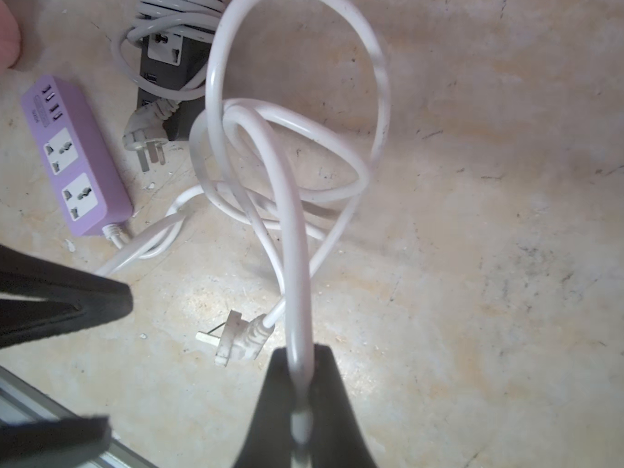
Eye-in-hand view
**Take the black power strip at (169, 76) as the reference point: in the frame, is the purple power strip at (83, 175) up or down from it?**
down

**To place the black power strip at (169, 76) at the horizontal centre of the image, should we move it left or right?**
right

